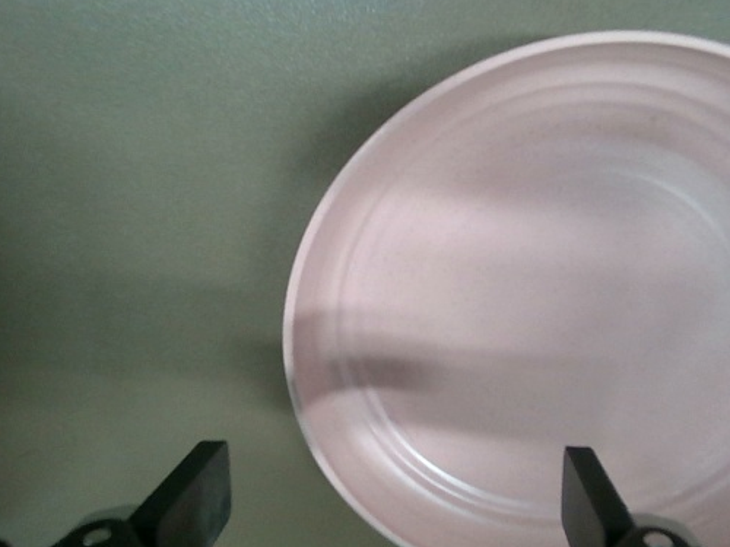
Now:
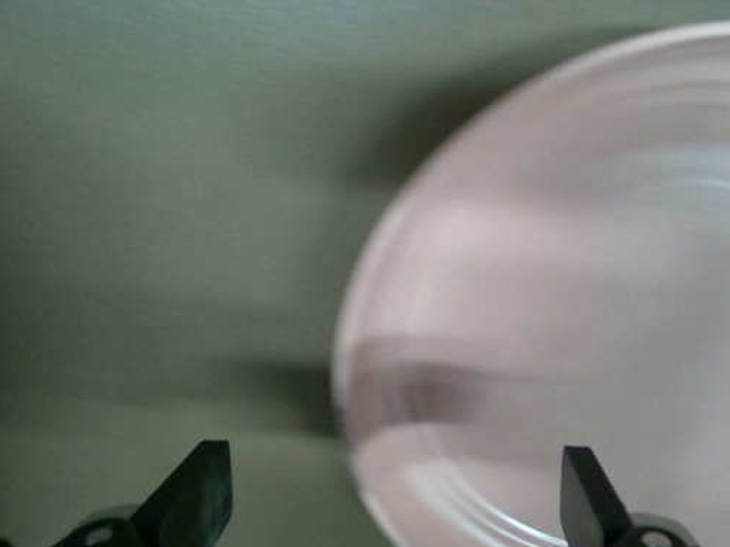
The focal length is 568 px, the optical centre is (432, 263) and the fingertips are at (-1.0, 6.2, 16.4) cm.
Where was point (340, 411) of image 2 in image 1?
[292, 377]
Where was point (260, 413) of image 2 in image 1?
[223, 381]
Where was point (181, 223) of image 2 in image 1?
[150, 209]
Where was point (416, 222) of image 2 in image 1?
[352, 205]
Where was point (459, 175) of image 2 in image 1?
[388, 163]
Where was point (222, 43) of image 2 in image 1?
[183, 49]
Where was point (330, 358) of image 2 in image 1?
[283, 329]
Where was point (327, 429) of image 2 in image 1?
[283, 395]
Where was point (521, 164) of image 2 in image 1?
[442, 153]
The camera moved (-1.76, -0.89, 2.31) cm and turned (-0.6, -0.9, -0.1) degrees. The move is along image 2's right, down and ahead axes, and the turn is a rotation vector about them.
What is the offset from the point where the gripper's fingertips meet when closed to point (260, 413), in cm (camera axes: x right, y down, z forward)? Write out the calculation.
In image 1: (223, 381)
Lens distortion: small
Corrected for the turn = (223, 381) rotated by (0.6, 0.9, 0.1) degrees = (233, 374)
Parallax in y = 374 − 413 = -39 px
Pixels from centre = 374 − 263 = 111 px
Depth = (focal length × move down − pixels from centre × move ahead) ÷ parallax = (568 × (-0.89) − 111 × 2.31) ÷ (-39) = (-505.52 − 256.41) ÷ (-39) = -761.93 ÷ (-39) = 19.5 cm
Right of the camera = (x − centre x) × depth ÷ focal length = (260 − 432) × 19.5 ÷ 568 = -5.9 cm
Down from the camera = (y − centre y) × depth ÷ focal length = (413 − 263) × 19.5 ÷ 568 = 5.1 cm
From the fingertips = (right, down, depth) − fingertips = (-5.9, 5.1, 19.5) − (-1.0, 6.2, 16.4) = (-4.9, -1.1, 3.1) cm
Would the fingertips close on that exact spot? no
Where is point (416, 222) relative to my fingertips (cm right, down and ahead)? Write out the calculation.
In image 1: (352, 205)
Lens distortion: small
Corrected for the turn = (352, 205) rotated by (0.6, 0.9, 0.1) degrees = (361, 199)
Parallax in x = 361 − 416 = -55 px
Pixels from centre = 361 − 432 = -71 px
Depth = (focal length × move right − pixels from centre × move ahead) ÷ parallax = (568 × (-1.76) − (-71) × 2.31) ÷ (-55) = (-999.68 − (-164.01)) ÷ (-55) = -835.67 ÷ (-55) = 15.2 cm
Right of the camera = (x − centre x) × depth ÷ focal length = (416 − 432) × 15.2 ÷ 568 = -0.4 cm
Down from the camera = (y − centre y) × depth ÷ focal length = (222 − 263) × 15.2 ÷ 568 = -1.1 cm
From the fingertips = (right, down, depth) − fingertips = (-0.4, -1.1, 15.2) − (-1.0, 6.2, 16.4) = (0.6, -7.3, -1.2) cm
Would the fingertips close on that exact spot? no
